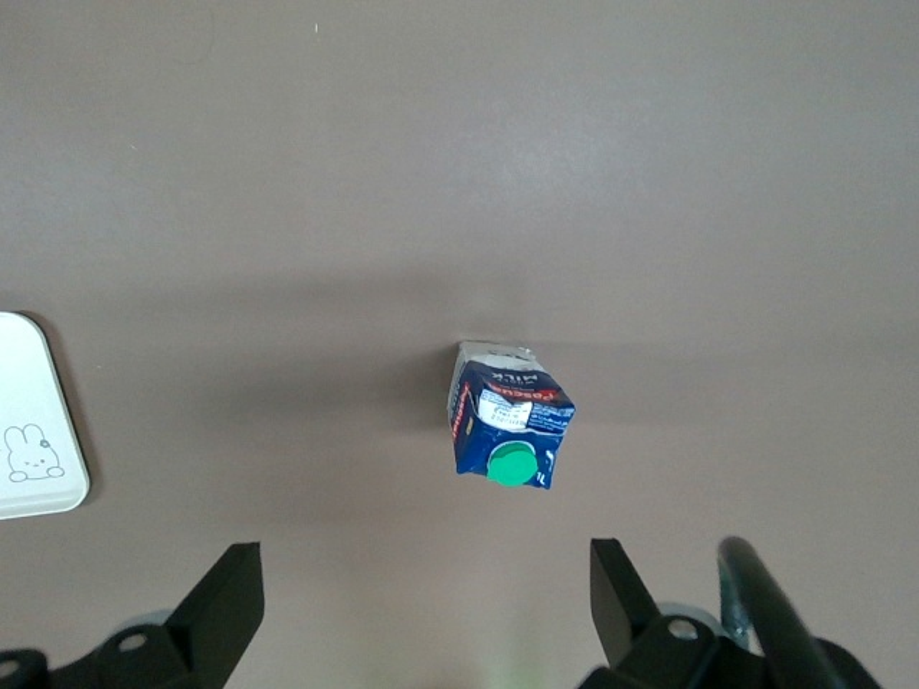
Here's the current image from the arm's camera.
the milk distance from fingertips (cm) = 20.7
